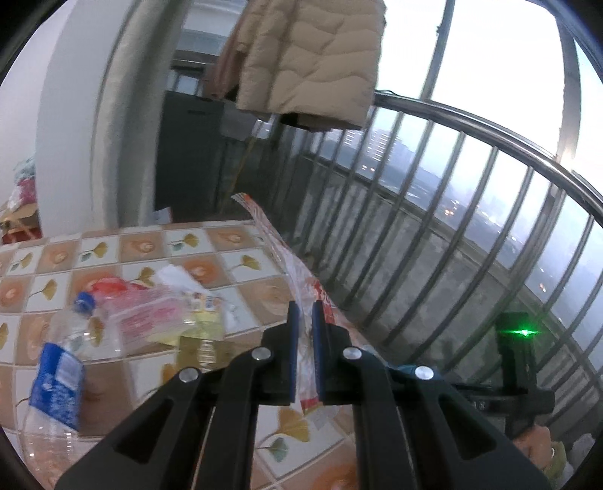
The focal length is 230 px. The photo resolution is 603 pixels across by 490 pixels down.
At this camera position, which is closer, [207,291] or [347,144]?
[207,291]

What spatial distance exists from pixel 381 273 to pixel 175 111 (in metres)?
1.165

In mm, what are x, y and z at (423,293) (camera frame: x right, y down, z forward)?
(521, 176, 887)

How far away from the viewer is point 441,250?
32.86 inches

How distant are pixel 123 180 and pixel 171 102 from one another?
1.126ft

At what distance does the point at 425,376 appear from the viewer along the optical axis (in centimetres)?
6.0

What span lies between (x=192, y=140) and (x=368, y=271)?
40.33 inches

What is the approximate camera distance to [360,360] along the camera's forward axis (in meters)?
0.071

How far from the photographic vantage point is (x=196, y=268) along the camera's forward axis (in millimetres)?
387

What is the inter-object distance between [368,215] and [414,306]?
1.616 feet

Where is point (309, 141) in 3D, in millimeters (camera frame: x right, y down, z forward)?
(47, -710, 1362)

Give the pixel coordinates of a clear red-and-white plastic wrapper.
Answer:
(279, 245)

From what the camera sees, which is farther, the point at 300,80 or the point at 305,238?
the point at 305,238

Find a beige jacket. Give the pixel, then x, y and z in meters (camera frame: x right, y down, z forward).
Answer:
(313, 57), at (0.045, -0.753, 0.656)

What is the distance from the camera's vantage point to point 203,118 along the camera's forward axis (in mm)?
768

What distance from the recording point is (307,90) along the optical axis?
0.715 m

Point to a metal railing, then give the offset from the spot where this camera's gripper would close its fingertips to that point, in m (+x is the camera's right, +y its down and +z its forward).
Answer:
(452,226), offset (0.578, -0.135, 0.619)

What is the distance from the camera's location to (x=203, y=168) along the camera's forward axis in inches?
35.97

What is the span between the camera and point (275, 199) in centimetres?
167.3

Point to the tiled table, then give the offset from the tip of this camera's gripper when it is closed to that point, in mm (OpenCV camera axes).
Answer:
(226,249), offset (-156, -42, 337)

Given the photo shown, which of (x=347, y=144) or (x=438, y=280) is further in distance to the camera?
(x=347, y=144)
